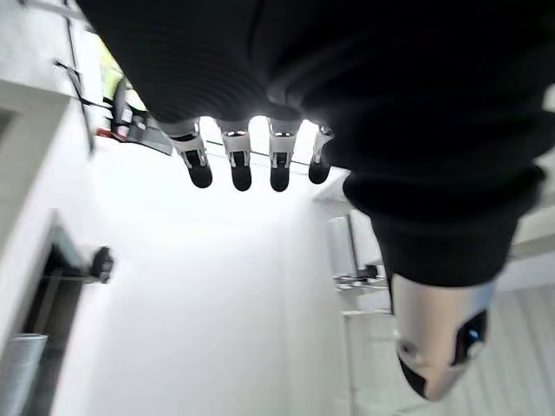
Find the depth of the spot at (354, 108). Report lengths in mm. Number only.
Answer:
61
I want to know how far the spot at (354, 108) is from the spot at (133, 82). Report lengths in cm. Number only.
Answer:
6.4
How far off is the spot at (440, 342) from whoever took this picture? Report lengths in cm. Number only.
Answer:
7.2
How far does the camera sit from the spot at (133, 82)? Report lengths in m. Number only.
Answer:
0.079
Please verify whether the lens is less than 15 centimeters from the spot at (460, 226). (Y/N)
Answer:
Y
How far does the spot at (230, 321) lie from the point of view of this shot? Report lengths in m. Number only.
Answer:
1.600
